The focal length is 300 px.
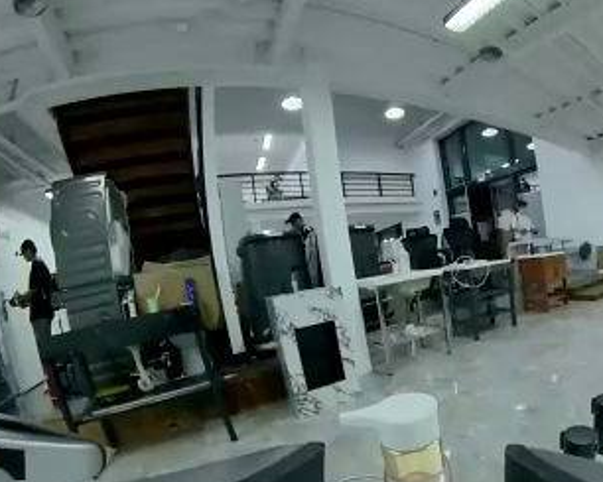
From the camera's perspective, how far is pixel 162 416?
2.028 meters

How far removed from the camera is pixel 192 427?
197.8 cm

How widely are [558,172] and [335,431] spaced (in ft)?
17.423

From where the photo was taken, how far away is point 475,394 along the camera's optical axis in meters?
1.405

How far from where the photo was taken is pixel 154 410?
2.031m

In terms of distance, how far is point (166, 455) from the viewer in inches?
64.47

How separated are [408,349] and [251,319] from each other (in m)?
1.515

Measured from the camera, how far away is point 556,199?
3.916 meters

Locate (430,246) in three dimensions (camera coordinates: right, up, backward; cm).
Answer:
(168.5, -3.3, -376.7)

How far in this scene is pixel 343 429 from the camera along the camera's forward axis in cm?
146.5

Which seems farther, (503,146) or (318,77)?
(503,146)

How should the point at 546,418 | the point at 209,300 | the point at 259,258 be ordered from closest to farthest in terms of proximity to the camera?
the point at 546,418
the point at 209,300
the point at 259,258

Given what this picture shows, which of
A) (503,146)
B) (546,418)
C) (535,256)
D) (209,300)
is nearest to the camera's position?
(546,418)

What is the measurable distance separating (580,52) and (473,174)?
2981 mm

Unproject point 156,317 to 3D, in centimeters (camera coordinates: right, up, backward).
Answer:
(-82.8, -39.0, -170.3)

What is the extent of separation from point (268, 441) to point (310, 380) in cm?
45.5

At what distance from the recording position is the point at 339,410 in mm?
1715

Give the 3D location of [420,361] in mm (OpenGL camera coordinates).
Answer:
(966, -1009, -2244)

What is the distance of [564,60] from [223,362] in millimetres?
4470

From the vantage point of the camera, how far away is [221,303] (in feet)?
8.012

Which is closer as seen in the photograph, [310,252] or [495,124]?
[310,252]

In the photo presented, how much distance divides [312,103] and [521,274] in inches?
126.01

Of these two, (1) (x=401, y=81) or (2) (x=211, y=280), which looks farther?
(1) (x=401, y=81)
